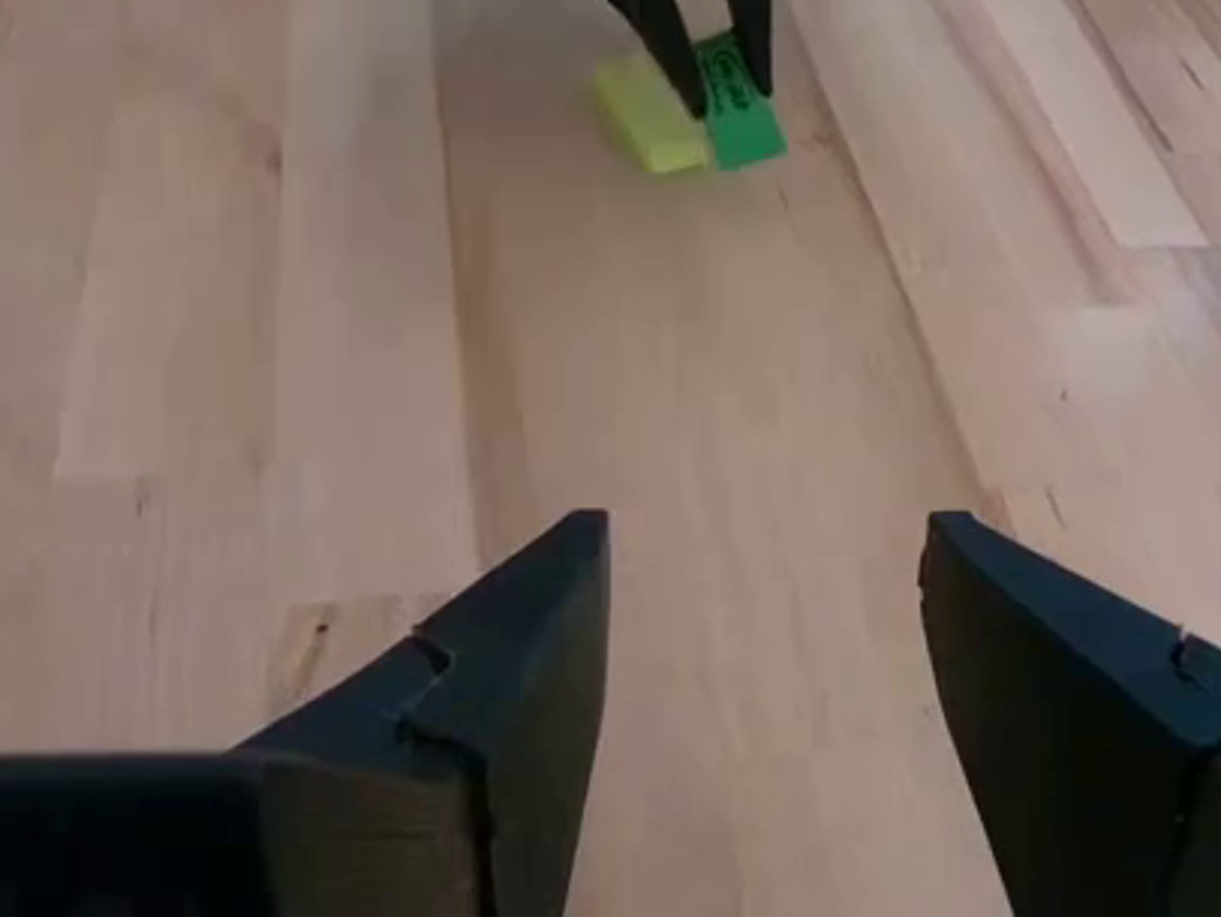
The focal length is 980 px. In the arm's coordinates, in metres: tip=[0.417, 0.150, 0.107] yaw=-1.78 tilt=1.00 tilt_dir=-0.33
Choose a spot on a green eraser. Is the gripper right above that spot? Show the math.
Green eraser: pixel (741, 121)
Spot straight below the gripper: (624, 802)
Gap right in the picture ≈ 0.021 m
Gap up in the picture ≈ 0.179 m
Picture right, in the arm's axes = (cos(yaw), sin(yaw)) = (cos(-1.78), sin(-1.78)) = (-0.208, -0.978)
Picture up, in the arm's axes = (-sin(yaw), cos(yaw)) = (0.978, -0.208)
Move = gap right × picture right + gap up × picture up = 0.021 × (-0.208, -0.978) + 0.179 × (0.978, -0.208) = (0.171, -0.058) m
Target = tip + move = (0.417, 0.150) + (0.171, -0.058) = (0.588, 0.092) m
Length of the move = √(0.171² + (-0.058)²) = 0.181 m
Lined up (within 0.02 m)? 0.181 ≥ 0.02, so no
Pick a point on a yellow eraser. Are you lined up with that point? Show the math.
Yellow eraser: pixel (654, 124)
Spot straight below the gripper: (624, 802)
Gap right in the picture ≈ 0.001 m
Gap up in the picture ≈ 0.212 m
Picture right, in the arm's axes = (cos(yaw), sin(yaw)) = (cos(-1.78), sin(-1.78)) = (-0.208, -0.978)
Picture up, in the arm's axes = (-sin(yaw), cos(yaw)) = (0.978, -0.208)
Move = gap right × picture right + gap up × picture up = 0.001 × (-0.208, -0.978) + 0.212 × (0.978, -0.208) = (0.207, -0.045) m
Target = tip + move = (0.417, 0.150) + (0.207, -0.045) = (0.624, 0.105) m
Length of the move = √(0.207² + (-0.045)²) = 0.212 m
Lined up (within 0.02 m)? 0.212 ≥ 0.02, so no
